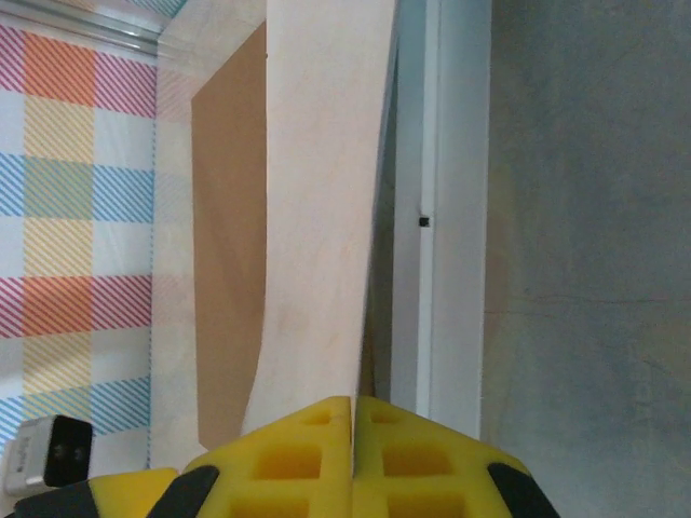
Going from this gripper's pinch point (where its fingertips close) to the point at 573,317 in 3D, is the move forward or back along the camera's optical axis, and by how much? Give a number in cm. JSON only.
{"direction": "forward", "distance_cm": 6.8}

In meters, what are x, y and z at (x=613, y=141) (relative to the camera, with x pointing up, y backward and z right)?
(0.042, -0.150, 0.098)

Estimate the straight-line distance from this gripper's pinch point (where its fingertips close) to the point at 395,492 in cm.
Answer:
3.6

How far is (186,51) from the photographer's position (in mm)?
530

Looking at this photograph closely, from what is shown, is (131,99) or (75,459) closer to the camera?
(75,459)

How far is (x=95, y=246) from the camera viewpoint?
2.171ft

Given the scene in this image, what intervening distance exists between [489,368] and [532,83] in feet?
0.404

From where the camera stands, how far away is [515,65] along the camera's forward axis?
180 millimetres

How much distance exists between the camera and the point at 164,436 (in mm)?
598

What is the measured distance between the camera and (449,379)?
206 mm

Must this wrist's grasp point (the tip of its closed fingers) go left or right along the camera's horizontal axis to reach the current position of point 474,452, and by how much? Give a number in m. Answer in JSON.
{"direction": "right", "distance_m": 0.019}

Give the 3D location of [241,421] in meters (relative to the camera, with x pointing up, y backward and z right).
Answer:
(-0.150, -0.393, -0.092)

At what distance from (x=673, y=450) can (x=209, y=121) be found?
1.506ft

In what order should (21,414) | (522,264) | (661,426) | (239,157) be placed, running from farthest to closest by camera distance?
(21,414) → (239,157) → (522,264) → (661,426)

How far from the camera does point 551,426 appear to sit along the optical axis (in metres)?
0.167

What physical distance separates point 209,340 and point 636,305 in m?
0.403

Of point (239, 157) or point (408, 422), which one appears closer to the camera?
point (408, 422)

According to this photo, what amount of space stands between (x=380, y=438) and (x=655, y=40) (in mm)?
159

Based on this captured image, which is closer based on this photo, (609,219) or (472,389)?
(609,219)

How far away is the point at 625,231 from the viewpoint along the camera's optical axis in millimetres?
147

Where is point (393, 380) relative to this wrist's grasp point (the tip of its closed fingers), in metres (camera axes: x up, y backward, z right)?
(-0.023, -0.113, 0.024)

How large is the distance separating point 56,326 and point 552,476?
69.8cm

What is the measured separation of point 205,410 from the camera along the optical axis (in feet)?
1.539

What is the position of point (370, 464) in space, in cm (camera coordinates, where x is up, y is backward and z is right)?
(-3.1, -6.4, 0.5)

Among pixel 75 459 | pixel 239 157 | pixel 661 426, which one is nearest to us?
pixel 661 426

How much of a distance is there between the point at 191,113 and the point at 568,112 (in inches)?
17.82

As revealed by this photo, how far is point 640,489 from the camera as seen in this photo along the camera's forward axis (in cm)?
14.3
